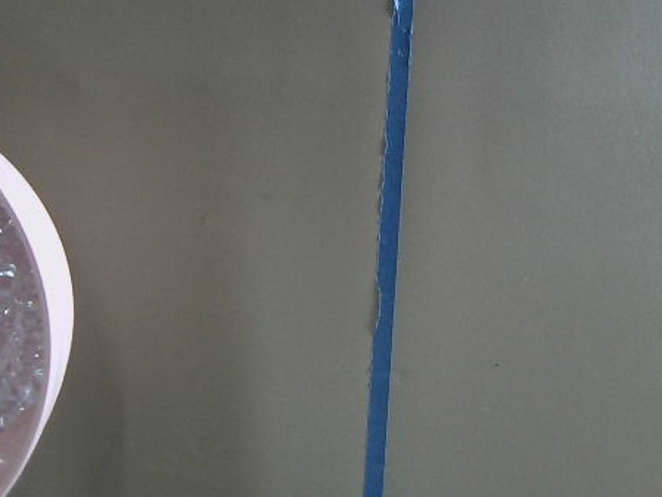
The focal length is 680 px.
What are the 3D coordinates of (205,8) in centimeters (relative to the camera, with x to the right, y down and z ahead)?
(-6.1, -11.6, 32.7)

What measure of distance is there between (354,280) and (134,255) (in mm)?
111

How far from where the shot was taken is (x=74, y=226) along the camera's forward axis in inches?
13.54

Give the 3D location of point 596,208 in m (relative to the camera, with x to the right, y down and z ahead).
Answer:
(0.135, -0.020, 0.342)

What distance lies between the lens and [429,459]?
362 mm

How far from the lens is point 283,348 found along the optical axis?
0.35 meters

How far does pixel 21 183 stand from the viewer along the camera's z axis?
0.28 m

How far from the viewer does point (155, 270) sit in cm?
34.8

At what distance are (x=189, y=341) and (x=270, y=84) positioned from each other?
136 millimetres

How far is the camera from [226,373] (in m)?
0.36

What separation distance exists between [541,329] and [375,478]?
0.384 ft

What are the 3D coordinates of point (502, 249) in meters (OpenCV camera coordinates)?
(0.087, 0.001, 0.345)

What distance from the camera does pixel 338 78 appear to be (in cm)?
33.2

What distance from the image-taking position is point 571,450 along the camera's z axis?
36.1 cm

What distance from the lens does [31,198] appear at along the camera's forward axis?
0.29m

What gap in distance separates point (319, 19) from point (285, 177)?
0.259 feet

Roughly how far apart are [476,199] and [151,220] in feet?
0.54

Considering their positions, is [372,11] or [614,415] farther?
[614,415]

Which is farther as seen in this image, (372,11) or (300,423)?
(300,423)

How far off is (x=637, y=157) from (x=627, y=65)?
0.152ft

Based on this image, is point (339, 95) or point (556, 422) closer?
point (339, 95)
